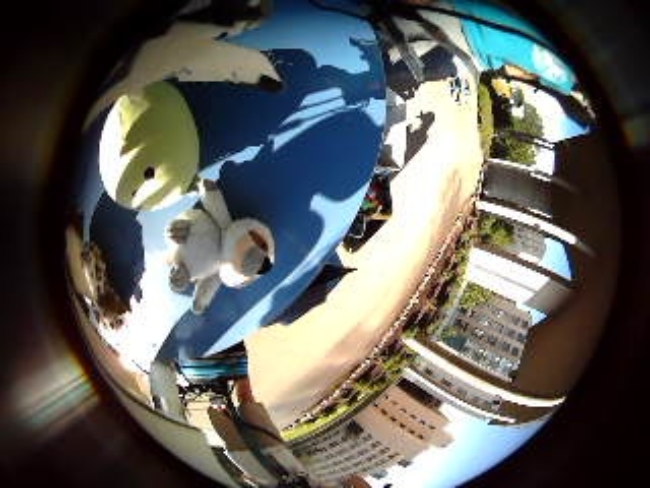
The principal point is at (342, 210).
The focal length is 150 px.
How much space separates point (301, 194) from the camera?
0.797 ft

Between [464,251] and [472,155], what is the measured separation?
11.662 ft

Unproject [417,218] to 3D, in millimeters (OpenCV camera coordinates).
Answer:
(1275, -109, 2356)

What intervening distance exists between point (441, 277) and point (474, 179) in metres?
4.09

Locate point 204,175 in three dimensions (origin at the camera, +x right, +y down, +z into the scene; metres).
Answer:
(-0.171, -0.062, 0.145)

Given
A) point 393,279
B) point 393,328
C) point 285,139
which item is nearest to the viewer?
point 285,139

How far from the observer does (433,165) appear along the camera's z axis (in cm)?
226.3

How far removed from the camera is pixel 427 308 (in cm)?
396.7

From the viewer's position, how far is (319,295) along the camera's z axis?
735 mm

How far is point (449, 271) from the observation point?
434.1cm

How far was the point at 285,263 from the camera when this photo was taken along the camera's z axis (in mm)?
260

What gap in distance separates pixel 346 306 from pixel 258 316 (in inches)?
70.16

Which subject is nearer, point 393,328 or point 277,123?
point 277,123

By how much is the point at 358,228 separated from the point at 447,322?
625.0 cm

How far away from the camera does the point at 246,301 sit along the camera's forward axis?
0.23 meters

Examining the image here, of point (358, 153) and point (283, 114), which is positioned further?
point (358, 153)

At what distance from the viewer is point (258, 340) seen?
1.12 meters

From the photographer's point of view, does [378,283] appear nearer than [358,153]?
No

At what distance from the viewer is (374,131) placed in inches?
11.83

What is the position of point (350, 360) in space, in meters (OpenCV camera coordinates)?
(0.227, 2.984, 2.654)

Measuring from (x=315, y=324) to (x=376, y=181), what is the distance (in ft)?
5.29

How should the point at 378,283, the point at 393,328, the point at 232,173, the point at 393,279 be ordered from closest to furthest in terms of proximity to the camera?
the point at 232,173, the point at 378,283, the point at 393,279, the point at 393,328

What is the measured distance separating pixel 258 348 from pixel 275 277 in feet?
5.29
